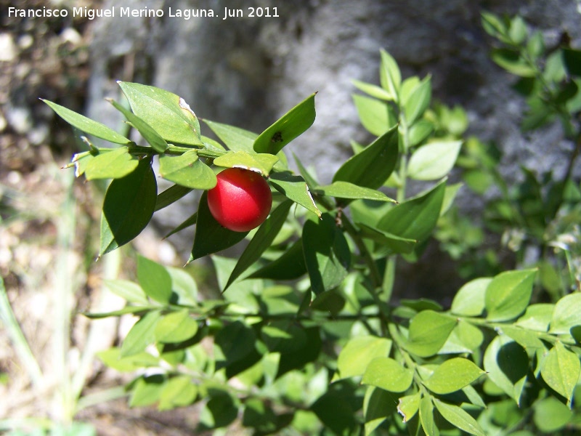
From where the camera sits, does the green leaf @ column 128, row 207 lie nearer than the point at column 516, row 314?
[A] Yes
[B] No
[A]
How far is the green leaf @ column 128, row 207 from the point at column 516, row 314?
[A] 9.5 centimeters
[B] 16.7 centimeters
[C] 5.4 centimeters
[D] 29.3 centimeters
[A]
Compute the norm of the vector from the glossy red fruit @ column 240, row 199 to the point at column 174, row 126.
1.9 centimeters
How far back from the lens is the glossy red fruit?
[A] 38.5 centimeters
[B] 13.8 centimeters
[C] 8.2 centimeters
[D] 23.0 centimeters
[B]
